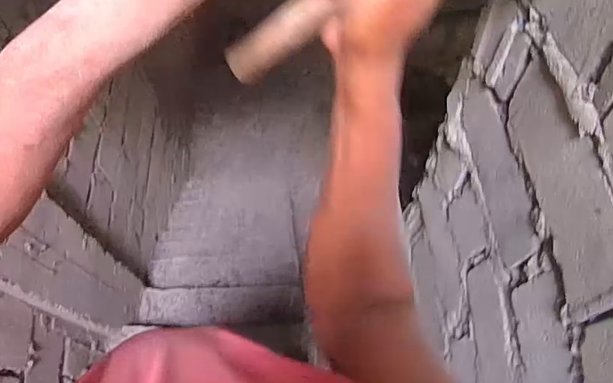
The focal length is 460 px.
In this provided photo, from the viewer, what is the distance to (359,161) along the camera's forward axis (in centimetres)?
35.2

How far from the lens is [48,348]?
112.4 cm

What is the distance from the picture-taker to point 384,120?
1.103 ft

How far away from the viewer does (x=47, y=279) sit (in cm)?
106.8

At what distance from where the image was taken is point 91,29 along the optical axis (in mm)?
199

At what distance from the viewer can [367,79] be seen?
12.39 inches

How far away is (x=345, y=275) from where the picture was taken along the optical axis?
38.7 cm

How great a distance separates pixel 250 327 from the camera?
5.734 feet
